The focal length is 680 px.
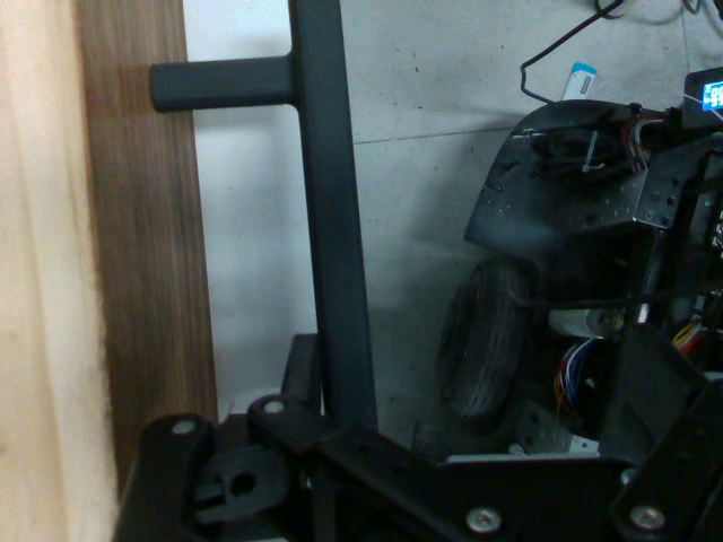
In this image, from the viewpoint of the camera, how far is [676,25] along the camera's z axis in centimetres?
80.0

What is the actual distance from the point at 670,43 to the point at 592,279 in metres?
0.346

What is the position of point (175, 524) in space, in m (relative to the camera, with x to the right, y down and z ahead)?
(-0.027, 0.037, 0.101)

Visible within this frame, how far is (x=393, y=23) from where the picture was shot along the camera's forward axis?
0.790 meters

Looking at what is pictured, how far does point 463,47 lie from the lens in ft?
2.598

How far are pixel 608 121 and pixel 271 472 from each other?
594 millimetres

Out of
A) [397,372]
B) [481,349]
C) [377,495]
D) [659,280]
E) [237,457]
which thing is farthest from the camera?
[397,372]

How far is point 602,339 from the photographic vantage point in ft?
1.853

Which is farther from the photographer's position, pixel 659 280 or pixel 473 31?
pixel 473 31

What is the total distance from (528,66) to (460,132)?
0.111m

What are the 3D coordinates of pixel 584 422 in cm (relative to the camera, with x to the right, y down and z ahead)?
(18.3, 12.6, 56.8)

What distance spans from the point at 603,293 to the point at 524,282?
71 millimetres

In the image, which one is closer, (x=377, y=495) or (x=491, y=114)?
(x=377, y=495)

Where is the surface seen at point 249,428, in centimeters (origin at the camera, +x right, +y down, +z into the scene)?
(-2.2, 3.1, 13.6)

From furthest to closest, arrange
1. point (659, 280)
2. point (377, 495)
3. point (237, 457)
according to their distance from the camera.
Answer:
point (659, 280), point (237, 457), point (377, 495)

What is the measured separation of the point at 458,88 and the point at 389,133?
95 mm

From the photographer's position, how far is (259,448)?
0.421 feet

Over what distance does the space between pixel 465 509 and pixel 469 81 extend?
74.6cm

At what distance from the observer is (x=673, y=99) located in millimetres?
802

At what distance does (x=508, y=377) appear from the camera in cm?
62.8

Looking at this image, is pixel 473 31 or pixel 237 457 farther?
pixel 473 31

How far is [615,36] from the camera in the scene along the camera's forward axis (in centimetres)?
80.0

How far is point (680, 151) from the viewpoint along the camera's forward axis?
0.502m
